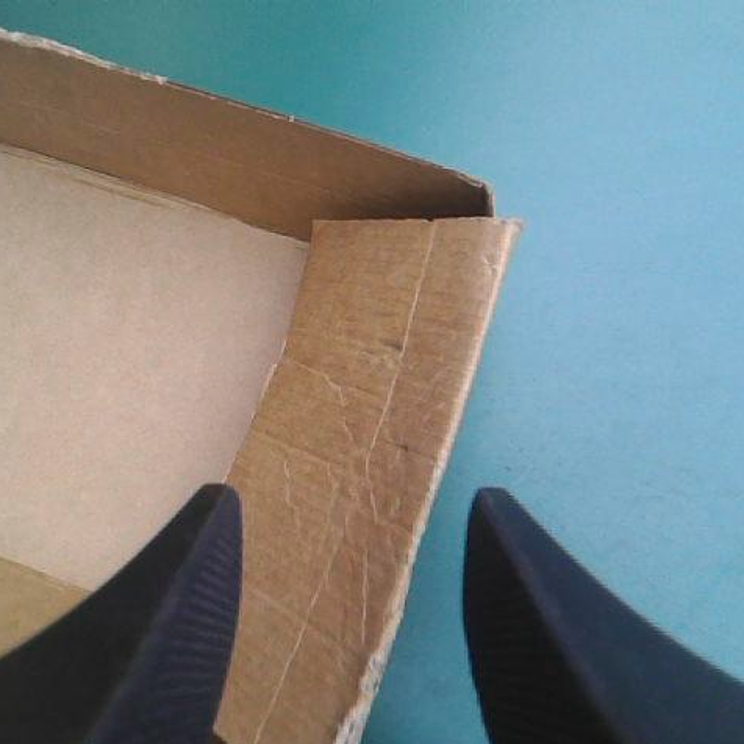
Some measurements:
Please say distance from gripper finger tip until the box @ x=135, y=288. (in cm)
24.7 cm
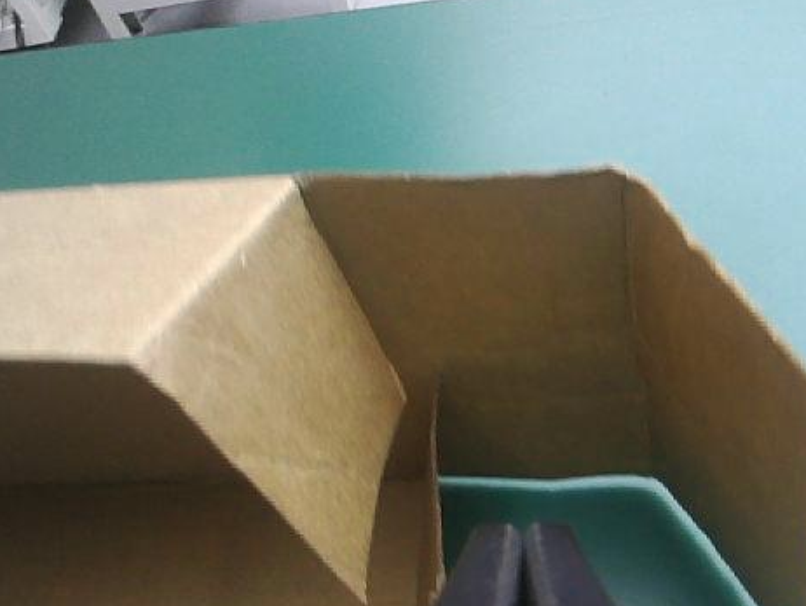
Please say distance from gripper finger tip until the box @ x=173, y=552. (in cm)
30.2 cm
